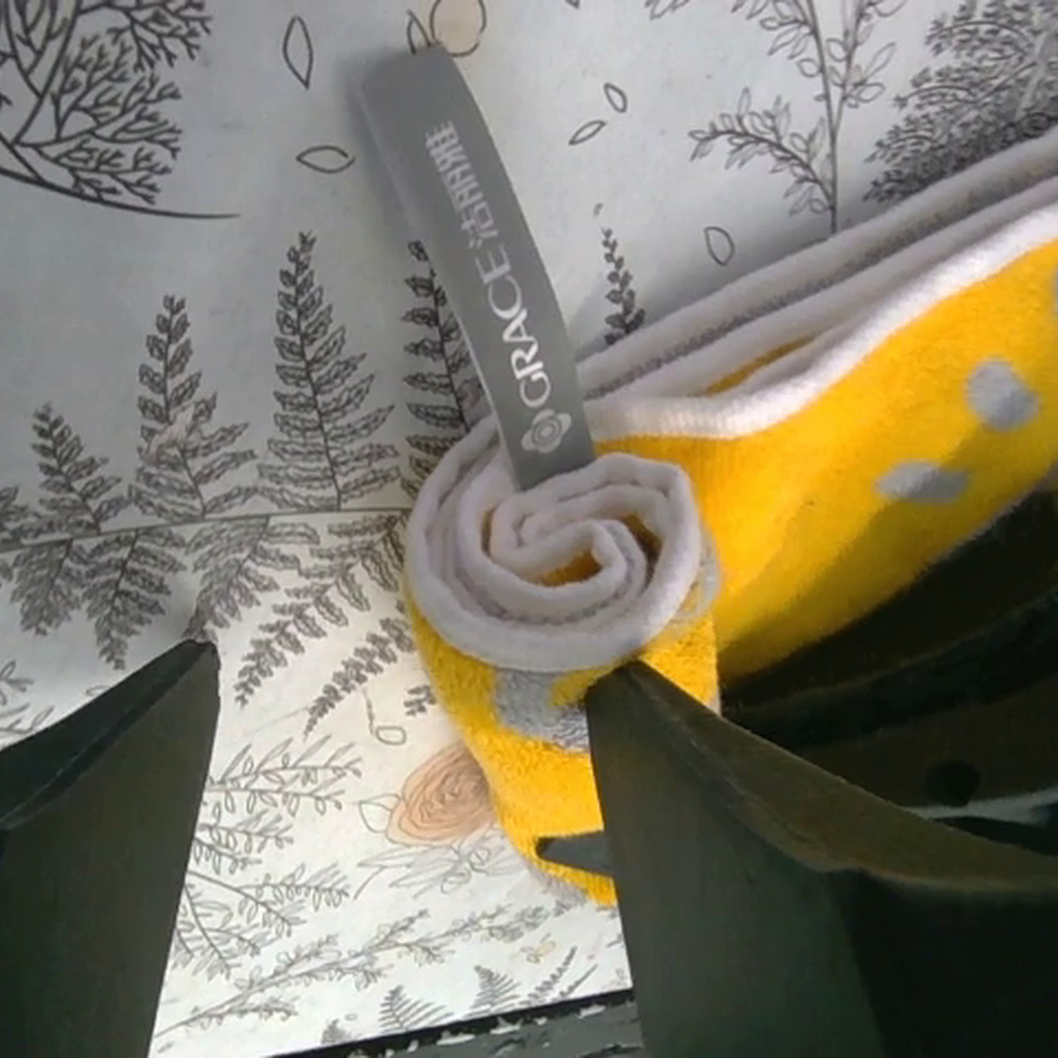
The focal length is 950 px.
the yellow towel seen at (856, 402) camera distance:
15 cm
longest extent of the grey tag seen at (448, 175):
6 cm
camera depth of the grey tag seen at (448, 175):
11 cm
